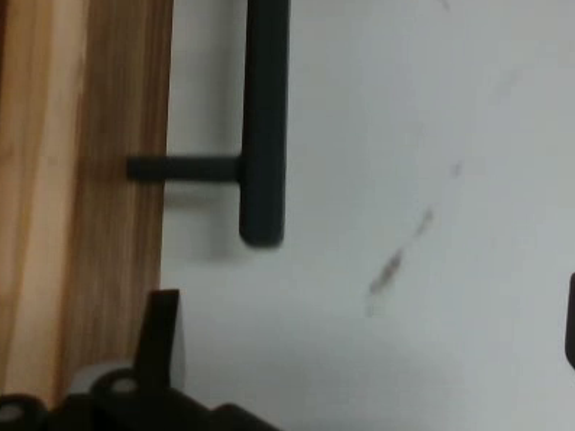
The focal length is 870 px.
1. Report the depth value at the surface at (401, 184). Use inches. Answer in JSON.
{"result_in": 13.6}
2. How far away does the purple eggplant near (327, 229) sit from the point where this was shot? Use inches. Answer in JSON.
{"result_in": null}
